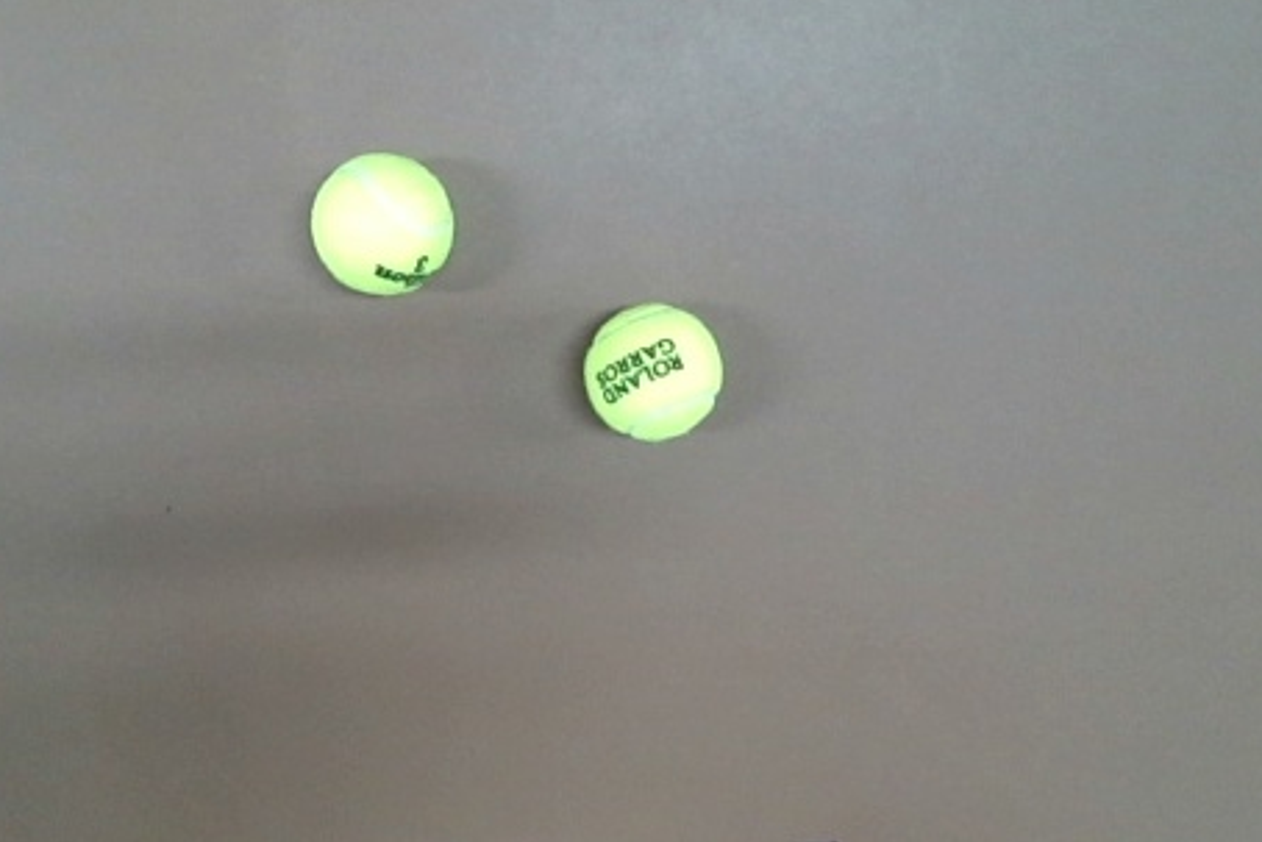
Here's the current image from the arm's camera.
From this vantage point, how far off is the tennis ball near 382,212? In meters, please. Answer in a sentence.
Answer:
The camera is separated from the tennis ball near 382,212 by 0.496 m.
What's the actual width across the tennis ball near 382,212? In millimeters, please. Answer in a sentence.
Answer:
The tennis ball near 382,212 is approximately 65 mm in width.
